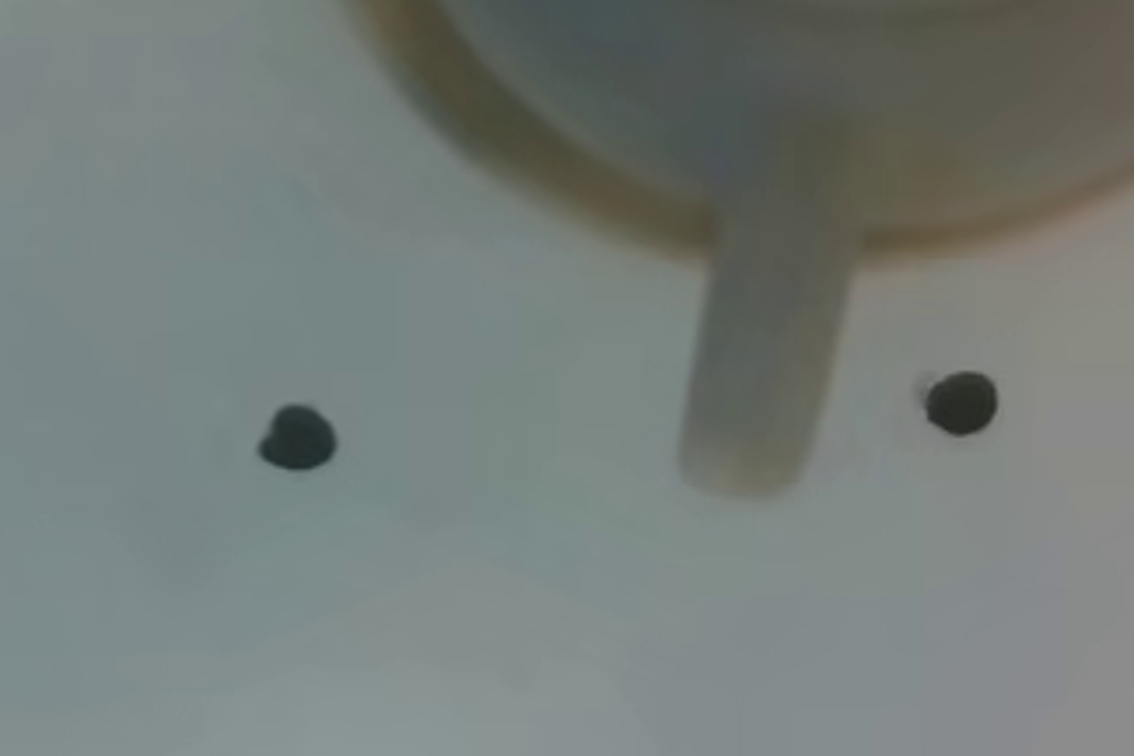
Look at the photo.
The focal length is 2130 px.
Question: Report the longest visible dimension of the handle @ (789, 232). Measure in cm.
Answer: Probably 3.0 cm.

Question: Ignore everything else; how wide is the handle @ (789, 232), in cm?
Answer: Just about 1.1 cm.

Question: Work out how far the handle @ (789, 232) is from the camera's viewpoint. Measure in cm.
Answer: Somewhere near 16.4 cm.

